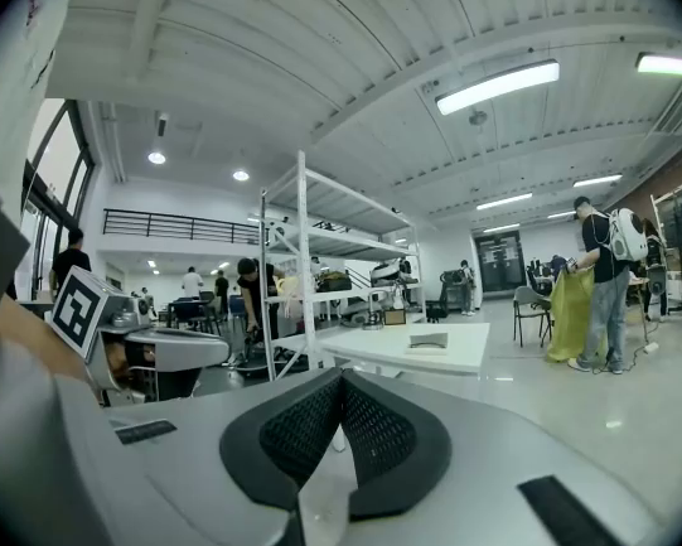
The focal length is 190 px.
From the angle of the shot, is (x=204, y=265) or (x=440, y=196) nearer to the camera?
(x=440, y=196)

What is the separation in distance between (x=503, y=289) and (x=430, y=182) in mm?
4237

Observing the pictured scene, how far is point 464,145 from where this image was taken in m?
2.158

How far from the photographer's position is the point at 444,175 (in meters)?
2.722

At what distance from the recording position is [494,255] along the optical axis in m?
4.704

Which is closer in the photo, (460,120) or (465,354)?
(465,354)

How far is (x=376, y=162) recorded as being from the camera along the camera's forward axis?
2.652m

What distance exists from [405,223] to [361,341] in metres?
1.950

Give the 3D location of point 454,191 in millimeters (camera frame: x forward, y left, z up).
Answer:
(3560, -2453, 1779)

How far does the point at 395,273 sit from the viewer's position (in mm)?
2003

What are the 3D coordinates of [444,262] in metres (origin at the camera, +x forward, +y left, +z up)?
(5.145, -3.025, 0.293)

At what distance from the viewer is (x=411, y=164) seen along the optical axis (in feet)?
8.938

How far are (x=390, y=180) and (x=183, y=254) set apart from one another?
20.933 ft

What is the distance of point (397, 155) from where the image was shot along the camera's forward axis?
250.4 cm

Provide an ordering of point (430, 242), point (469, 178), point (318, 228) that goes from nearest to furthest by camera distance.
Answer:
point (318, 228), point (469, 178), point (430, 242)

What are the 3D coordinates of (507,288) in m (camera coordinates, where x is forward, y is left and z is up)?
(4.521, -4.899, -0.457)

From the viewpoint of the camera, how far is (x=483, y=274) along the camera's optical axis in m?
4.969

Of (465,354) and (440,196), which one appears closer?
(465,354)

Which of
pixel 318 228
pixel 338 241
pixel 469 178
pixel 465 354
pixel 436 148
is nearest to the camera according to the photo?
pixel 465 354

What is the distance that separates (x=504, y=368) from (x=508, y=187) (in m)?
3.866

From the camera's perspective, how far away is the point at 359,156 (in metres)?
2.524

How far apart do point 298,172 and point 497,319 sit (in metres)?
4.575

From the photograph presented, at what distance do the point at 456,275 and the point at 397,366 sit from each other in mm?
4885
